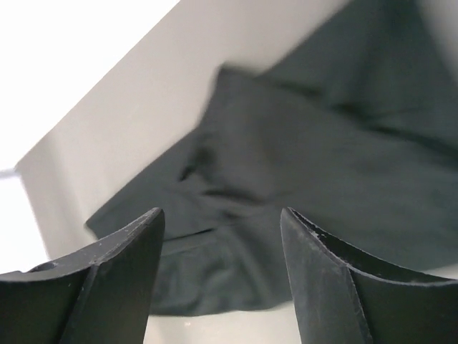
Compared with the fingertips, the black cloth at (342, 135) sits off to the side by nine centimetres to the right.
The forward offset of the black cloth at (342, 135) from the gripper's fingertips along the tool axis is eight centimetres.
